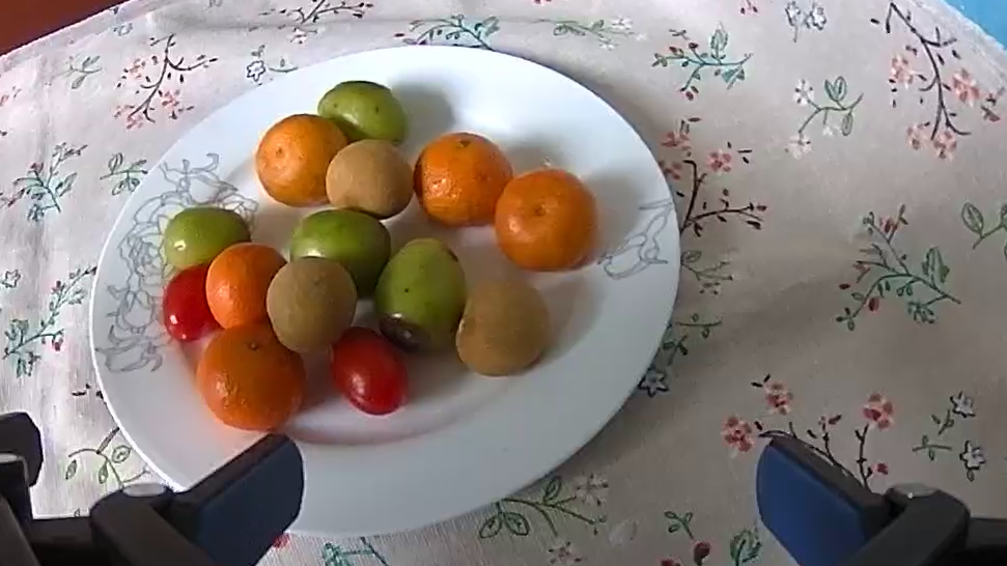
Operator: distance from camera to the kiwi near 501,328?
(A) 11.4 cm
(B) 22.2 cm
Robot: (B)
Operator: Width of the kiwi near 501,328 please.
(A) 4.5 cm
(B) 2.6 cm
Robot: (B)
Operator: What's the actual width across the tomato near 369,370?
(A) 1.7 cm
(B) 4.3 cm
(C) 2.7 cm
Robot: (C)
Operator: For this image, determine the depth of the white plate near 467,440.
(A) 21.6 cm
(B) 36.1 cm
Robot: (A)
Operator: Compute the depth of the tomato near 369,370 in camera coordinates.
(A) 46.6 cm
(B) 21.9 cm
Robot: (B)
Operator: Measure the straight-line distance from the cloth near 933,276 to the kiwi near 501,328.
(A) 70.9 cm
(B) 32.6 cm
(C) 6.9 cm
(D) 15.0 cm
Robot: (D)
